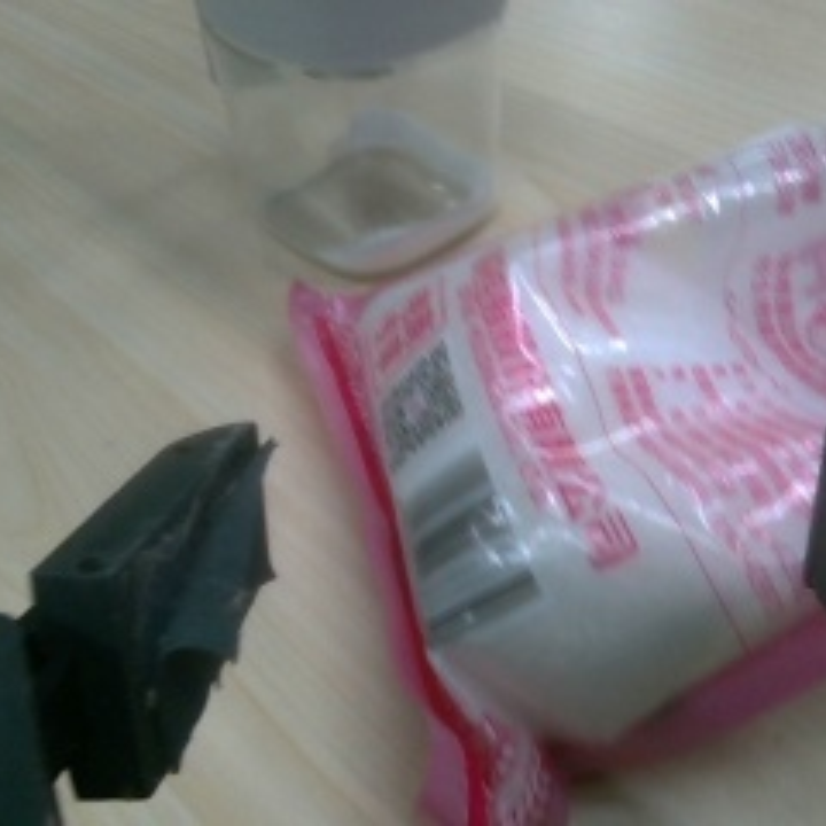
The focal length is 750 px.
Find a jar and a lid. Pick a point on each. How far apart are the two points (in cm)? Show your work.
Jar: pixel (352, 77), depth ≈ 18.8 cm
Lid: pixel (328, 36), depth ≈ 17.8 cm
Gap in the image plane ≈ 0.7 cm
Depth gap = 18.8 - 17.8 = 1.0 cm
Straight-line distance = sqrt(gap in the image plane^2 + depth gap^2) = sqrt(0.7^2 + 1.0^2) = 1.2 cm
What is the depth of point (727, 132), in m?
0.301
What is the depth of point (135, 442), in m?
0.197
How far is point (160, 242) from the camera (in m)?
0.253
